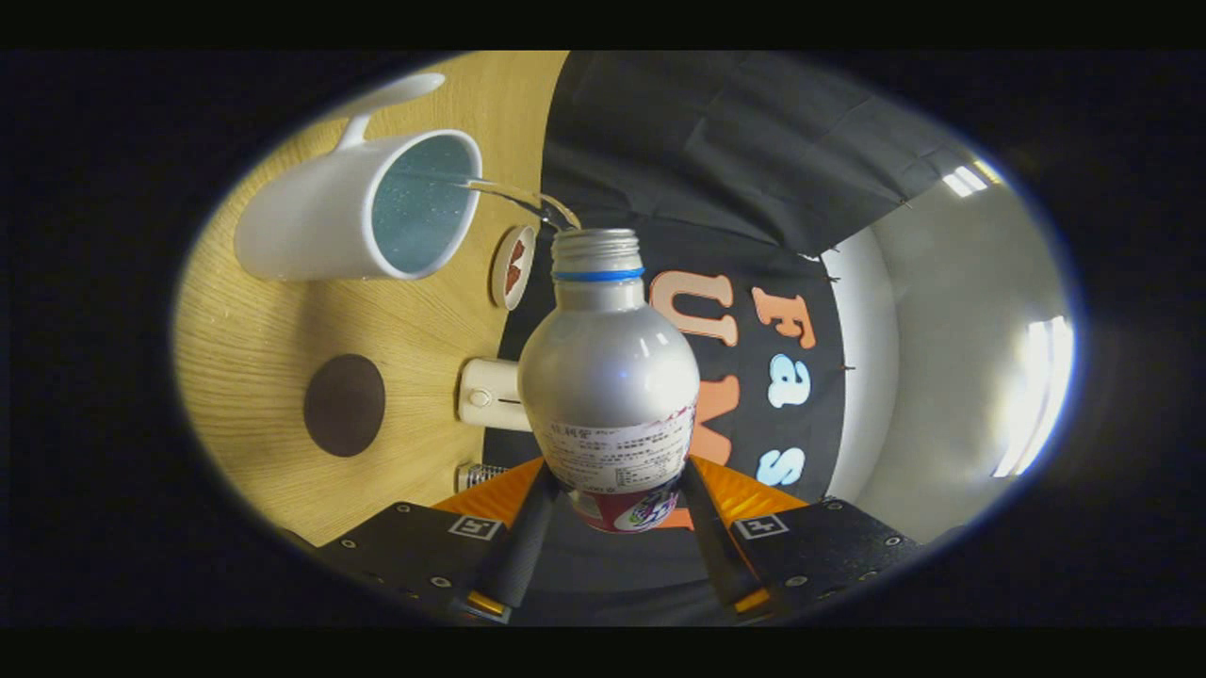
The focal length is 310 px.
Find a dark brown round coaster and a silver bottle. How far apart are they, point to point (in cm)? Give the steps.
Dark brown round coaster: pixel (350, 401), depth ≈ 16.8 cm
Silver bottle: pixel (609, 370), depth ≈ 8.8 cm
Offset across the image ≈ 20.2 cm
Depth offset = 16.8 − 8.8 = 8.0 cm
Total distance = √(offset across the image² + depth offset²) = √(20.2² + 8.0²) = 21.7 cm
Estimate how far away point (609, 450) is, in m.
0.097
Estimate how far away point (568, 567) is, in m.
0.693
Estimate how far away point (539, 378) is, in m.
0.095
